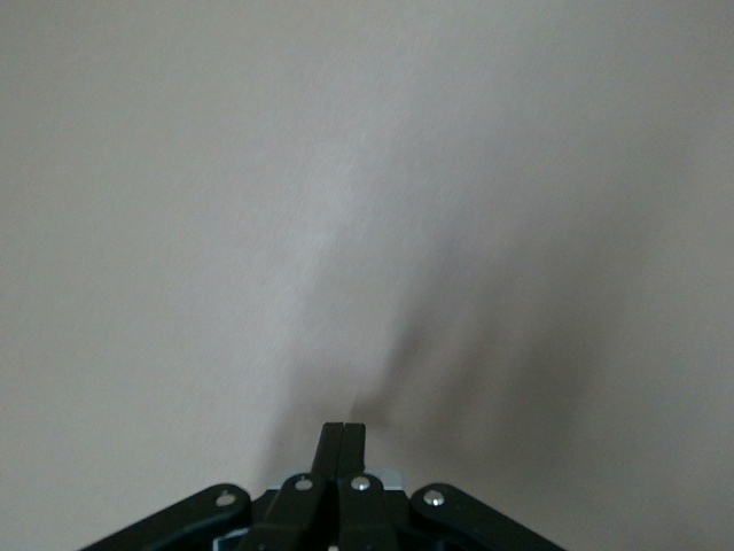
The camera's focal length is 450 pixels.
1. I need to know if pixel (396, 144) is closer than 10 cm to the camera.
No.
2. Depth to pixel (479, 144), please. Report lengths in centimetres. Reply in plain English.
The photo places pixel (479, 144) at a depth of 18.1 cm.
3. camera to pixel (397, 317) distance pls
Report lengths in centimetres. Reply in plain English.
Relative to the camera, pixel (397, 317) sits at a depth of 18.2 cm.
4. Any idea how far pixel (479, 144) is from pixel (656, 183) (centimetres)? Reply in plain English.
The direct distance between pixel (479, 144) and pixel (656, 183) works out to 7.2 cm.
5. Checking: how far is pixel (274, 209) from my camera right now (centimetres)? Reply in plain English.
In this image, the depth of pixel (274, 209) is roughly 18.5 cm.
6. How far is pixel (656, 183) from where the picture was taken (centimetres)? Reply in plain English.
Relative to the camera, pixel (656, 183) sits at a depth of 17.7 cm.
